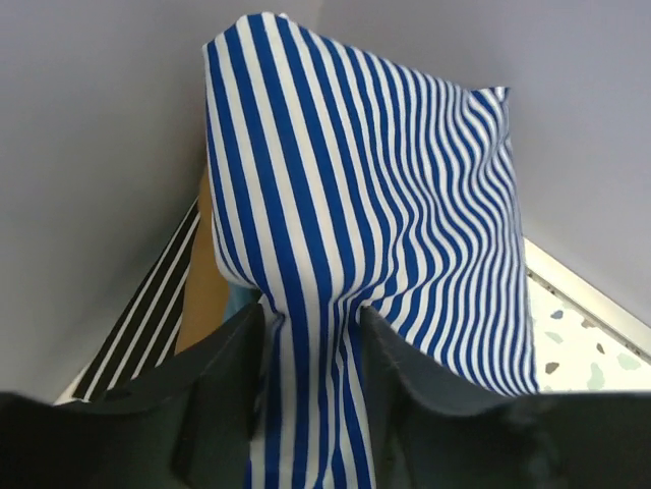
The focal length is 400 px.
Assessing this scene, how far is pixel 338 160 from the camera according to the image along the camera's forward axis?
0.446ft

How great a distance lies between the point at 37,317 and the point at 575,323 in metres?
0.36

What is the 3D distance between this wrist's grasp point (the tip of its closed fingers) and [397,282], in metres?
0.04

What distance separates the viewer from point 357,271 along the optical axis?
0.13m

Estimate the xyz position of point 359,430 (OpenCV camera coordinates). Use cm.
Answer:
(0.9, 5.9, 12.8)

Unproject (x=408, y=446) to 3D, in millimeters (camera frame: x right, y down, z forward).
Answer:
(13, 35, 69)

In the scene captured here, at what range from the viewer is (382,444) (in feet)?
0.32

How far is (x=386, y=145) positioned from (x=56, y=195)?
0.13 meters

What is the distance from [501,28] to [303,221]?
155 mm

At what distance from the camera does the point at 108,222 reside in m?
0.20

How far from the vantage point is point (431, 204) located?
177mm

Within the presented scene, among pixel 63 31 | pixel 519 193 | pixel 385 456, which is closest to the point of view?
pixel 385 456

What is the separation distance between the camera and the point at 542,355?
0.30 meters

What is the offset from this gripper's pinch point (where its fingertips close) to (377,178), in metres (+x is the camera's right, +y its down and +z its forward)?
(0.026, -0.050, 0.002)

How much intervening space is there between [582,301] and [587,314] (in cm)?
1.1

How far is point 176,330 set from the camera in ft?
0.84

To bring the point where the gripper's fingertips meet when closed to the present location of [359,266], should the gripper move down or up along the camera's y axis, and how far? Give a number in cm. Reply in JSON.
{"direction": "up", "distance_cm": 1.8}

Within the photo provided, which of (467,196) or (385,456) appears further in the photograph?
(467,196)

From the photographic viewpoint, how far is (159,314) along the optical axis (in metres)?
0.26

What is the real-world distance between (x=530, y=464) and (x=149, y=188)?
223mm

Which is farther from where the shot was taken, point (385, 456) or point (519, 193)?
point (519, 193)

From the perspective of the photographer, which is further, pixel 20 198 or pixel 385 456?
pixel 20 198

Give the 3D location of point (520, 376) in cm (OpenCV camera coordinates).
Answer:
(9.8, 6.7, 20.6)

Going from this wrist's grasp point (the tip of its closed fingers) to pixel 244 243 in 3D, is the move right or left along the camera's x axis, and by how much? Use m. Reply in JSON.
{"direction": "left", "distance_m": 0.019}

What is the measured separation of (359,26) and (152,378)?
0.812 feet

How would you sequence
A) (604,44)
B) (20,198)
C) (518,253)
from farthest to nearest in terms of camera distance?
(518,253), (604,44), (20,198)

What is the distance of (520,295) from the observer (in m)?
0.21
